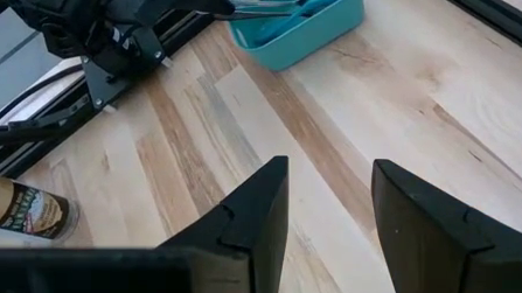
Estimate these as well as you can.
Is the separation between the small teal container at (318, 29) and the tool tip below 500 mm? True or false? Answer: true
